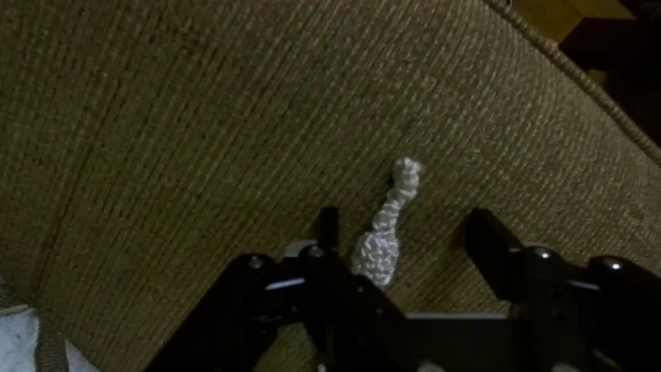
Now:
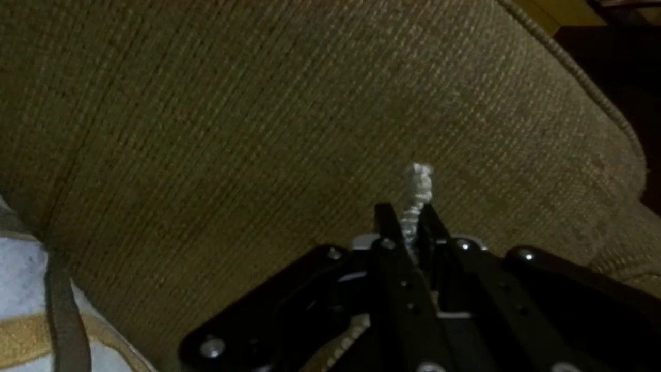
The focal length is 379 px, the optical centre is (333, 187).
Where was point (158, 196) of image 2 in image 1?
[150, 262]
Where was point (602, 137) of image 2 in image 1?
[642, 182]
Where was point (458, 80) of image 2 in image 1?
[478, 135]
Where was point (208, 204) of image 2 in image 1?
[204, 270]
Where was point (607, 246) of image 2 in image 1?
hidden
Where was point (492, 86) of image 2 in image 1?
[517, 139]
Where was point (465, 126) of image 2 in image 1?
[486, 185]
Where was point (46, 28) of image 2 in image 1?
[15, 94]
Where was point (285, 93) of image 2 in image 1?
[282, 157]
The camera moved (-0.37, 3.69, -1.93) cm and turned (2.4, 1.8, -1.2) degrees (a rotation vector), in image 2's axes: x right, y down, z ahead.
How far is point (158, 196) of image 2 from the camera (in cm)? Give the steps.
Same point in image 1: (150, 262)
Lens distortion: small
Without the rotation = (150, 262) rotated by (-2.4, -1.8, 1.2) degrees = (132, 276)
Parallax in y = 276 − 196 = 80 px
Pixels from centre = 276 − 187 = 89 px
Depth = (focal length × move down − pixels from centre × move ahead) / parallax = (379 × 3.69 − 89 × (-1.93)) / 80 = (1398.51 − (-171.77)) / 80 = 1570.28 / 80 = 19.6 cm
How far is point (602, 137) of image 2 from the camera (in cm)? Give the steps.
Same point in image 1: (642, 182)
Lens distortion: small
Without the rotation = (642, 182) rotated by (-2.4, -1.8, 1.2) degrees = (623, 204)
Parallax in y = 204 − 137 = 67 px
Pixels from centre = 204 − 187 = 17 px
Depth = (focal length × move down − pixels from centre × move ahead) / parallax = (379 × 3.69 − 17 × (-1.93)) / 67 = (1398.51 − (-32.81)) / 67 = 1431.32 / 67 = 21.4 cm
